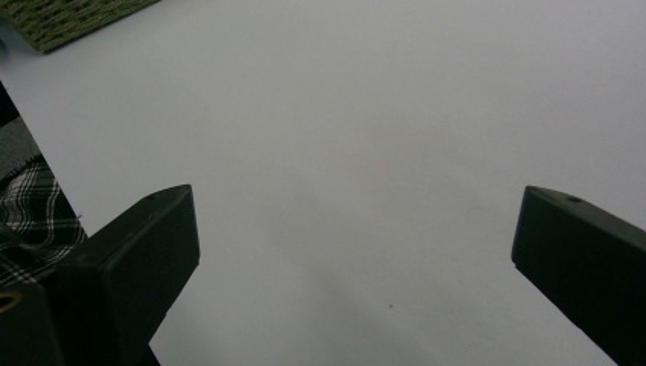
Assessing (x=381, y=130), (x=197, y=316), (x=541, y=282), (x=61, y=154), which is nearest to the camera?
(x=541, y=282)

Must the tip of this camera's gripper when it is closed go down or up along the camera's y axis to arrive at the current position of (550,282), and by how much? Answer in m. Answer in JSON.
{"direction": "down", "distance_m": 0.018}

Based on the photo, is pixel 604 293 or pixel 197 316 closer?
pixel 604 293

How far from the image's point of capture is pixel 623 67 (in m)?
0.253

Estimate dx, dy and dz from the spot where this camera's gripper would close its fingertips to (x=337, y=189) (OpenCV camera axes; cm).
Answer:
(0.1, -0.2, 10.9)

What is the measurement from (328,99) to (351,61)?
49 millimetres

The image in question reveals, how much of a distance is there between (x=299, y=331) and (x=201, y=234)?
89 millimetres

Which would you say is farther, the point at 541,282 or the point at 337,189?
the point at 337,189

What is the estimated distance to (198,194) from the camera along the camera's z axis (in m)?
0.231

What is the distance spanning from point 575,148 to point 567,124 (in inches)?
0.84

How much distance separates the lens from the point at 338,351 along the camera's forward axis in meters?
0.170

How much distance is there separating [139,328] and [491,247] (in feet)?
0.603

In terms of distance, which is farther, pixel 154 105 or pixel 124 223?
pixel 154 105

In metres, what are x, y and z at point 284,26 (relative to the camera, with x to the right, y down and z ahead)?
(-0.038, -0.155, 0.328)

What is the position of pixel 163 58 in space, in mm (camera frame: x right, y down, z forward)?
(-154, -120, 320)

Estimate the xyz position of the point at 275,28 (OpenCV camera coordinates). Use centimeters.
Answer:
(-4.7, -15.4, 32.9)

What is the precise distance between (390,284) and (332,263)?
1.38 inches

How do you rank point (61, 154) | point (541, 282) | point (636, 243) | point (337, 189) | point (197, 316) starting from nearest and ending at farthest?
point (636, 243)
point (541, 282)
point (197, 316)
point (337, 189)
point (61, 154)

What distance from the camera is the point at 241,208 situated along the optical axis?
22.2 cm

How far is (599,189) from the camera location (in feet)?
0.664

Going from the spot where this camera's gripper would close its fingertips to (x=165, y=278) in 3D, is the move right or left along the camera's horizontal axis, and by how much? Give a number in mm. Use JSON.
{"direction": "left", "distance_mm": 45}

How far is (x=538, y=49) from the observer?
0.273 metres

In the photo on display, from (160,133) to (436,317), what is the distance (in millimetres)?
239

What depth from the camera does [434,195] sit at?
212mm

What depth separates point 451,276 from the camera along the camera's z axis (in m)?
0.184

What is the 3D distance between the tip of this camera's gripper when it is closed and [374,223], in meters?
0.098

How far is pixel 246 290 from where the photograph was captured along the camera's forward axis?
0.629 ft
